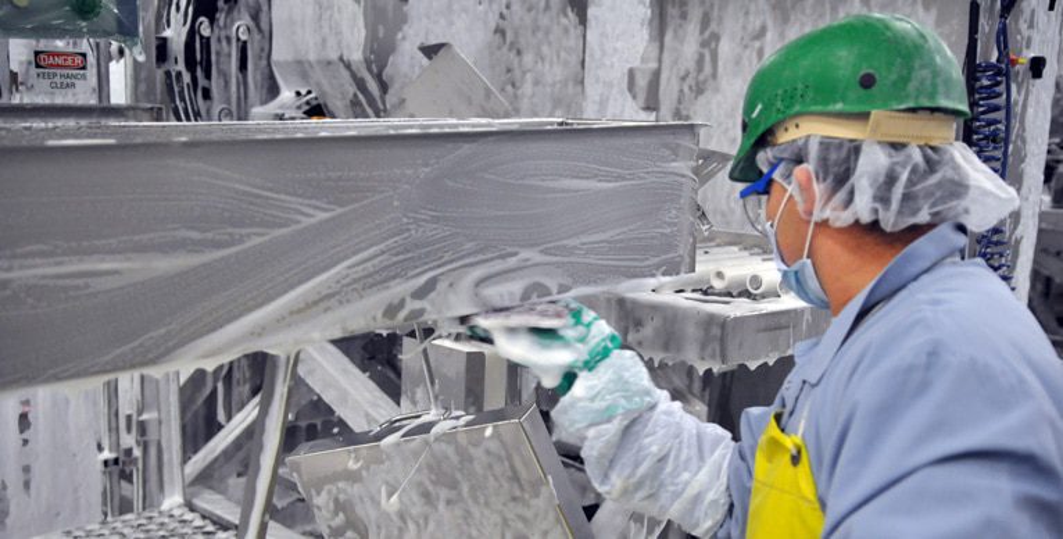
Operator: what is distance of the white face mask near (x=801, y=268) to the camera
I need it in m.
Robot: ~1.828 meters
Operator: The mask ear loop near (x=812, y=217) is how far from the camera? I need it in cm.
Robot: ~179.3 centimeters
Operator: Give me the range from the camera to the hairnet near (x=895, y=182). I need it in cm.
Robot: ~172.3 centimeters
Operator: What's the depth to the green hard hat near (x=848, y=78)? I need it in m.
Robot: ~1.744 meters
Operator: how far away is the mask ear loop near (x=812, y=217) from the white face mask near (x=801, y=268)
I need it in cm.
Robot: ~6.9 centimeters
